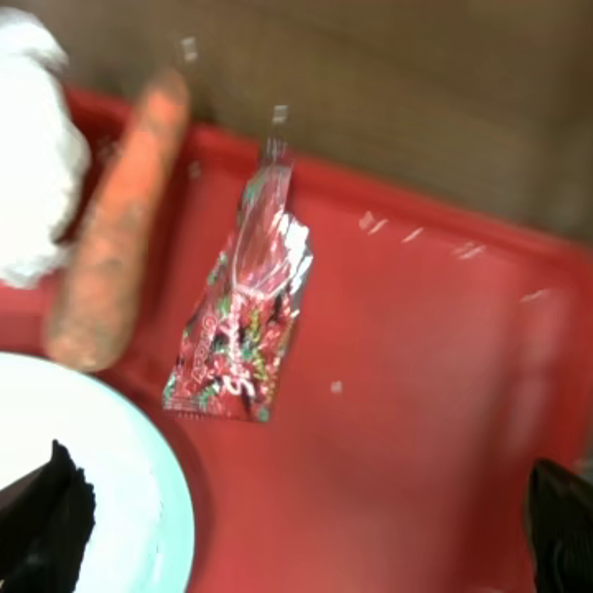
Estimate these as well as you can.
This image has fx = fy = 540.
Q1. Which way should the orange carrot slide to get farther from the centre of the photo, right or left?
A1. Left

Q2. If grasping right here misses the orange carrot, was the gripper too far to the right or left in the camera view?
A2. Right

